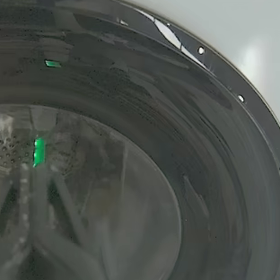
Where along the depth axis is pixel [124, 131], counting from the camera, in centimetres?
35.4
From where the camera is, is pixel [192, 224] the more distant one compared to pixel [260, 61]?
yes
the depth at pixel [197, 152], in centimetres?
36.3
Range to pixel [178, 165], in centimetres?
37.5
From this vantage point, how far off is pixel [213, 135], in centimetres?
35.2
